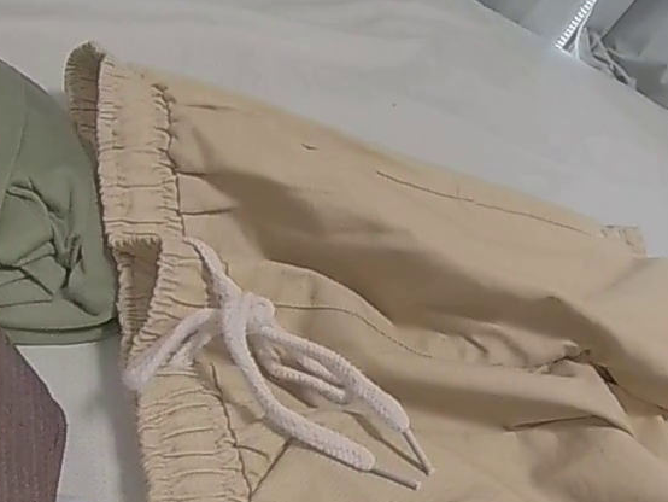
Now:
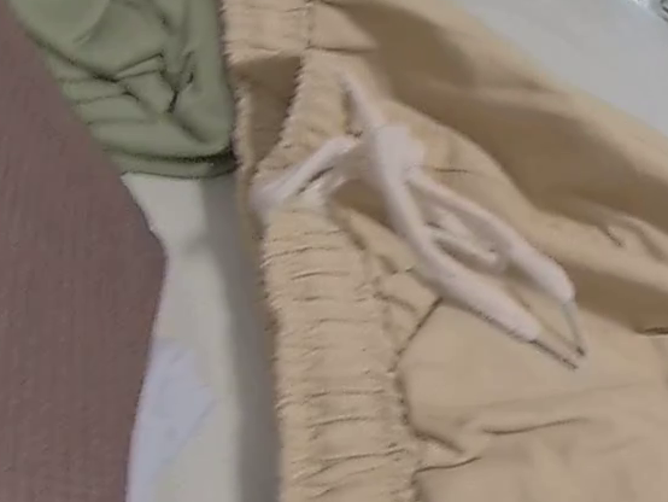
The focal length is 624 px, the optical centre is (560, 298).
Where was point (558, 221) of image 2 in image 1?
[423, 337]
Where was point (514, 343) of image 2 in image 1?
[355, 473]
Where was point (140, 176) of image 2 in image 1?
[43, 348]
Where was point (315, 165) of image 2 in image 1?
[180, 334]
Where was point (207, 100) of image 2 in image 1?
[94, 276]
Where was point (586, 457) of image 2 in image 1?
out of view
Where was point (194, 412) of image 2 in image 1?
out of view
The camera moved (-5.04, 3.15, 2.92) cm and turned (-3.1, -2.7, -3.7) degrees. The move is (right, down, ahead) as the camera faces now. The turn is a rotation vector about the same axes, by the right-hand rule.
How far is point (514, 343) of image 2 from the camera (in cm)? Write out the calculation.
Match in image 1: (355, 473)
Lens distortion: too large to triangulate
Depth by eye ≈ 17.8 cm
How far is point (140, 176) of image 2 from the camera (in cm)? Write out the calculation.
Match in image 1: (43, 348)
Lens distortion: too large to triangulate
Depth by eye ≈ 16.0 cm
